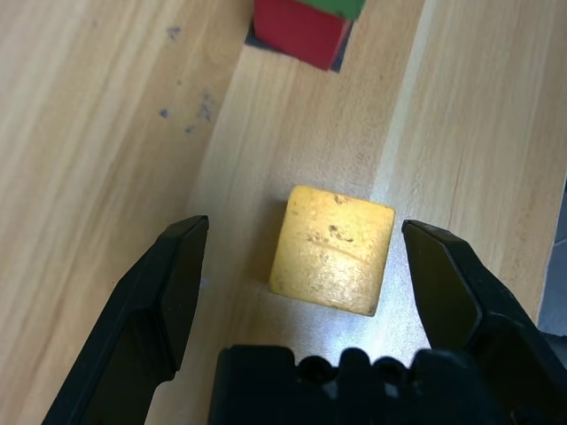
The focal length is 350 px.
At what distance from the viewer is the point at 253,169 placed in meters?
0.167

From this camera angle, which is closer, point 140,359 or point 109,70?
point 140,359

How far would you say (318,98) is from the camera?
0.173m

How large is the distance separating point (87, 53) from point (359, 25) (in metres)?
0.137

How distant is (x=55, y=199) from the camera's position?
16.2 centimetres

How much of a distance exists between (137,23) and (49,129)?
0.225 feet

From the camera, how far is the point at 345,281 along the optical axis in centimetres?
12.4

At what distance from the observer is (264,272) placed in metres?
0.160

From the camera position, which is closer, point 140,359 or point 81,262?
point 140,359

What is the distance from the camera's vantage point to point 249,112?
171mm

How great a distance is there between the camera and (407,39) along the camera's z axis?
17.8cm

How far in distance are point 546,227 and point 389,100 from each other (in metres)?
0.097

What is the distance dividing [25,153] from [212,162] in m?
0.088

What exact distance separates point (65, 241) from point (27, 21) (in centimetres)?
11.2

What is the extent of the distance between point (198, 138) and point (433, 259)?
0.392ft

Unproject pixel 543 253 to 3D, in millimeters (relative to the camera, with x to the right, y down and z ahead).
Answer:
(124, 18, 166)

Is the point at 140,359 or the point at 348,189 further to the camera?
the point at 348,189

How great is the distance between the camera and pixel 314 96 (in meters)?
0.173

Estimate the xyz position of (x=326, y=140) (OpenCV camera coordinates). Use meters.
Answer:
(0.021, -0.037, 0.170)

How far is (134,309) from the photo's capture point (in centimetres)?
7.6

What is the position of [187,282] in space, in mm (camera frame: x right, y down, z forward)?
(-27, 19, 101)
